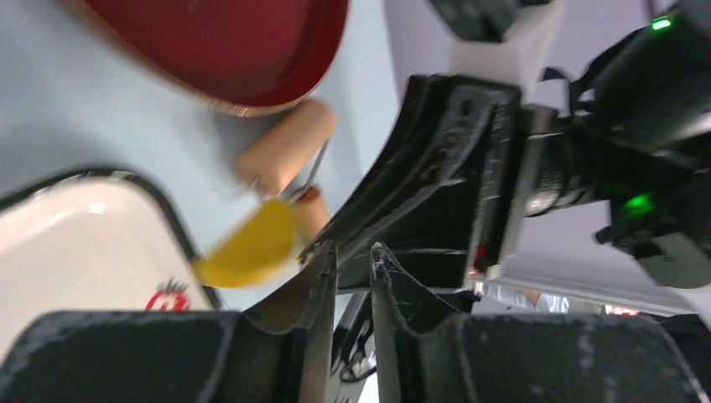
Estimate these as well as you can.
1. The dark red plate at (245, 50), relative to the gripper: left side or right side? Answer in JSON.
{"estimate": "left"}
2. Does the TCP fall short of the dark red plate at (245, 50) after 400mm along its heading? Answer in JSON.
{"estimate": false}
